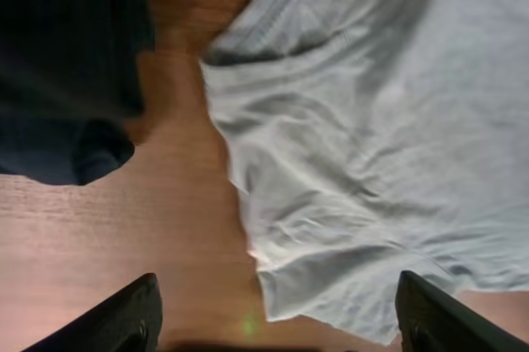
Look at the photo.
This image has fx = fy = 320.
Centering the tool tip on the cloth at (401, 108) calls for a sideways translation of 82 mm right.
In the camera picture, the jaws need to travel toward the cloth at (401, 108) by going up.
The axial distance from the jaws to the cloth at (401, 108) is 144 mm.
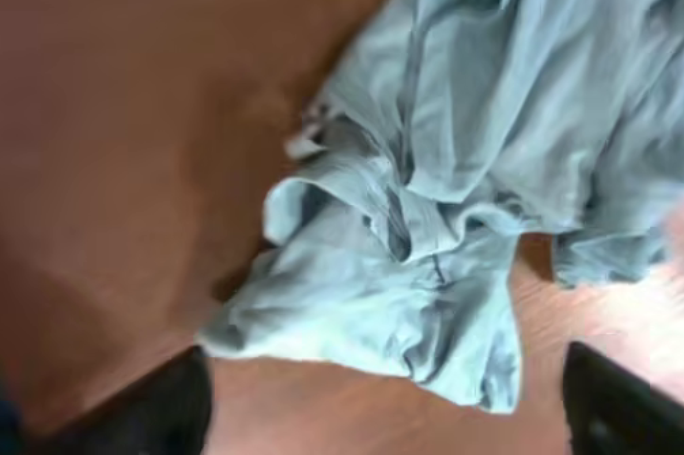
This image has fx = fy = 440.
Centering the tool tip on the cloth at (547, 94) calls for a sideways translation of 97 mm right.
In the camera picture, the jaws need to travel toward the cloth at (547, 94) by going up.
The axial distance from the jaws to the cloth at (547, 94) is 205 mm.
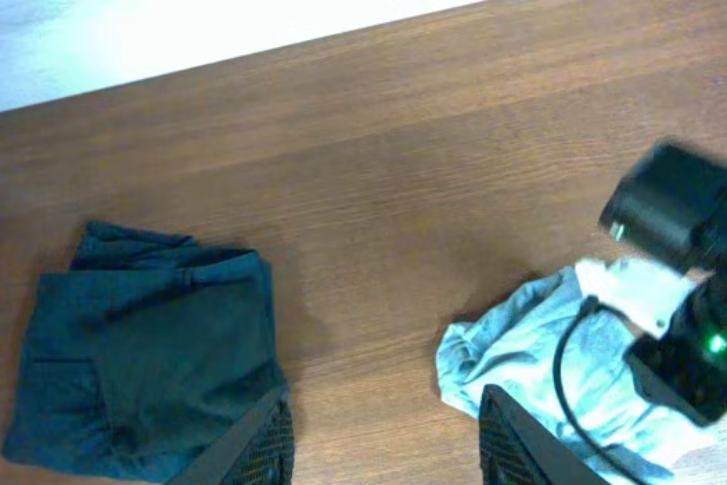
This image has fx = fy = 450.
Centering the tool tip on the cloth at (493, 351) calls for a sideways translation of 104 mm right.
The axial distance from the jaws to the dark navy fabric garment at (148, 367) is 263 mm.
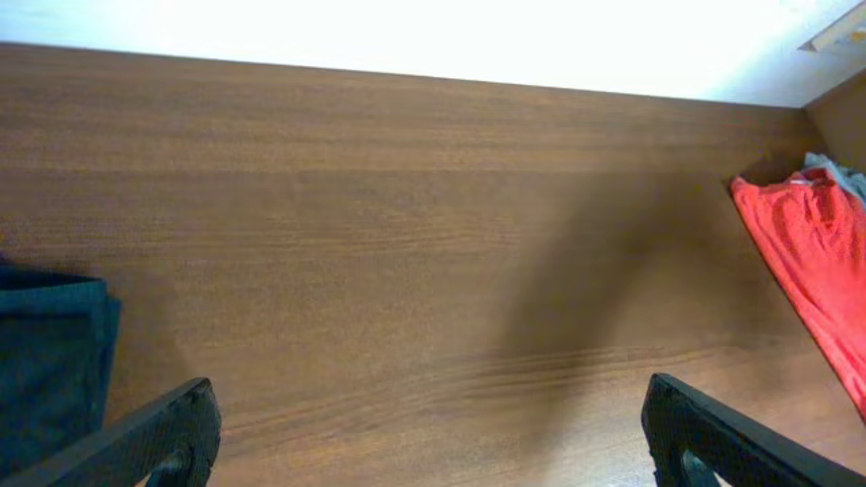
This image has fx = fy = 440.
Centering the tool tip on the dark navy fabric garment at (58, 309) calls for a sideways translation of 280 mm left.
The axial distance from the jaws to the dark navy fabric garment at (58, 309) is 197 mm.
